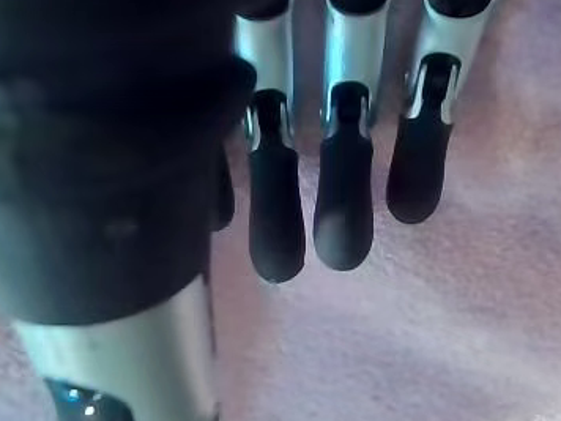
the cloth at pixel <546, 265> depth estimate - 163 mm
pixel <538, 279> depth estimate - 165 mm
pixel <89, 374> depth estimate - 78 mm
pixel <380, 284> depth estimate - 165 mm
